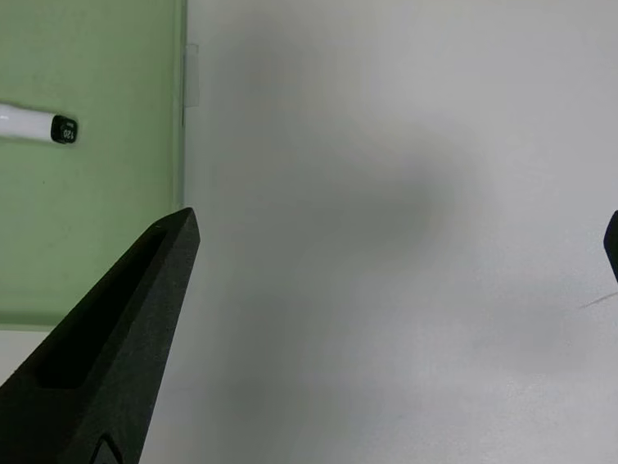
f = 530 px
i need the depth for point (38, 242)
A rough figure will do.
0.28 meters.
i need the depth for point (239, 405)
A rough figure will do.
0.26 meters.
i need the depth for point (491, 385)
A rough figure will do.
0.24 meters.
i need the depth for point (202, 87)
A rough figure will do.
0.27 meters.
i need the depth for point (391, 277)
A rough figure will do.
0.25 meters.
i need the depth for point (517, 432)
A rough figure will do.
0.24 meters.
